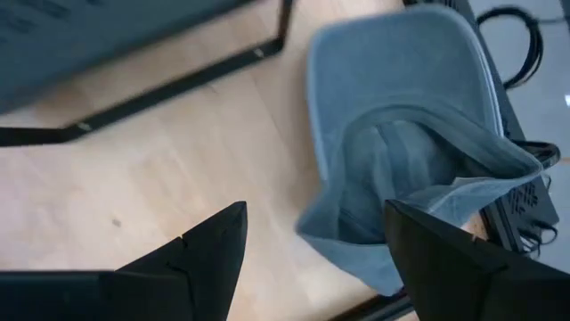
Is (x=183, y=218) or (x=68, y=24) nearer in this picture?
(x=68, y=24)

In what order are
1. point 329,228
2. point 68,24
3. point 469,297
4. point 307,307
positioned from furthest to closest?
point 307,307 > point 329,228 > point 68,24 > point 469,297

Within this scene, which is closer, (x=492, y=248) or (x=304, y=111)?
(x=492, y=248)

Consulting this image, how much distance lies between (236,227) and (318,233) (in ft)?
0.555

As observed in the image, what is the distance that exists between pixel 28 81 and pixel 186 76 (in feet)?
0.457

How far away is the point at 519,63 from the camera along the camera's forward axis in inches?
11.59

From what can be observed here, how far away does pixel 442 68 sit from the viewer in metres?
0.258

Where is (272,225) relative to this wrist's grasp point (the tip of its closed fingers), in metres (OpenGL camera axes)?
(-0.025, -0.045, -0.183)

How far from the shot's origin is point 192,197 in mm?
281

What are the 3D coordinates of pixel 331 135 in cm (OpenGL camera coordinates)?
(4.0, 2.4, -25.5)

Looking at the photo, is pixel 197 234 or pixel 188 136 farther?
pixel 188 136

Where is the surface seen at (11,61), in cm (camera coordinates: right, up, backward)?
(-12.7, 4.7, -13.1)

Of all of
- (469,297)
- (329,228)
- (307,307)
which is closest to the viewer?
(469,297)

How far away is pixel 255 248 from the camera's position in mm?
294

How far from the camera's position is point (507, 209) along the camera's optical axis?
0.974 ft

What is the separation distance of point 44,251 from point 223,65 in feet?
0.833

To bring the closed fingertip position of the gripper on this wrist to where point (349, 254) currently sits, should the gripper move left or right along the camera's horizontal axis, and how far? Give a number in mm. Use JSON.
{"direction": "right", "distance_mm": 41}

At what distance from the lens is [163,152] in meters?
0.273

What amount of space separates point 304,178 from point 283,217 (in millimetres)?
44

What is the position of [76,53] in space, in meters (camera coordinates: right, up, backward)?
(-0.099, 0.051, -0.133)

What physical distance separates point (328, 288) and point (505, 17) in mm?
332

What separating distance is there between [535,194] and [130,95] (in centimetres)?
42.5

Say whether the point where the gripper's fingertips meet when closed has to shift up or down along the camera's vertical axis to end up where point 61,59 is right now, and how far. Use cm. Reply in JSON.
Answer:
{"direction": "up", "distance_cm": 6.7}

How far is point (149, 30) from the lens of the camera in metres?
0.135

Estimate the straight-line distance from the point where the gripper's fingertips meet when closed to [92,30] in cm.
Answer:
13.2

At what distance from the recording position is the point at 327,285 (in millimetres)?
307

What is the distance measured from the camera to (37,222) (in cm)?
27.5
